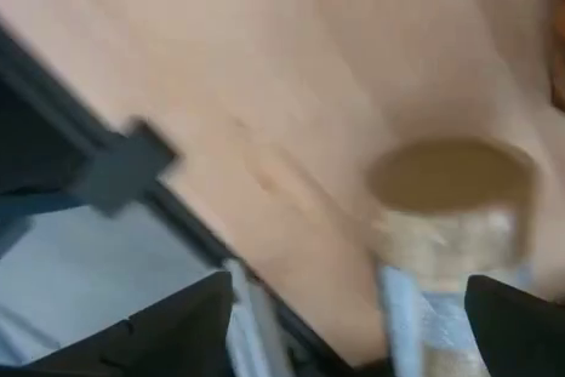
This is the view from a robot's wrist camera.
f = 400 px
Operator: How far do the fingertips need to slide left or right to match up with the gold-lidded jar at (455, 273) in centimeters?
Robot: Something like 3.5 centimetres right.
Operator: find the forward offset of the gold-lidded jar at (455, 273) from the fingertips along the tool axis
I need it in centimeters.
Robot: 2.1 centimetres along the approach axis.
